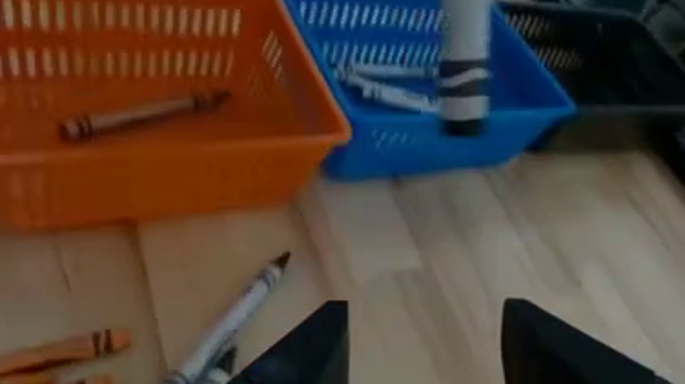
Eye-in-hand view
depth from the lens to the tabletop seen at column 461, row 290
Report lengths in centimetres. Close to 30.2 cm.
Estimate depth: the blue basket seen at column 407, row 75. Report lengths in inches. 15.9 in.
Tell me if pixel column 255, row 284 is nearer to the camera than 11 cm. No
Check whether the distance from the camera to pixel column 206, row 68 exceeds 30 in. No
